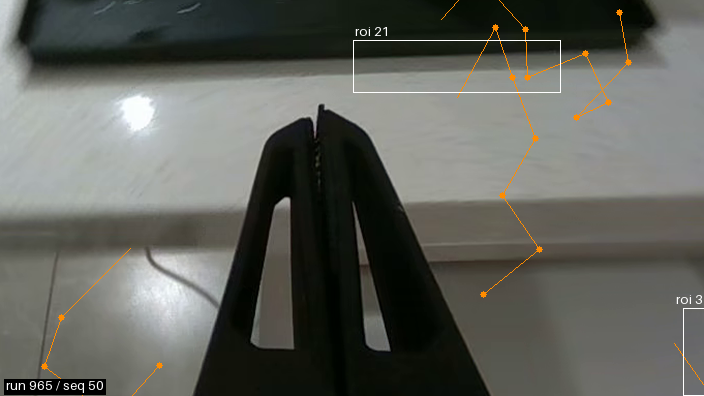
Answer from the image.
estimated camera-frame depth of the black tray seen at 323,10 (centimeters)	38.4
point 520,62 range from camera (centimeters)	38.2
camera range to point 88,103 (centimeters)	32.6
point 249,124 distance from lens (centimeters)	33.1
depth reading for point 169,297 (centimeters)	114.9
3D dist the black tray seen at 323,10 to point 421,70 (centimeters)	6.8
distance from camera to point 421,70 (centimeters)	36.8
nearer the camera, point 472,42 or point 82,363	point 472,42
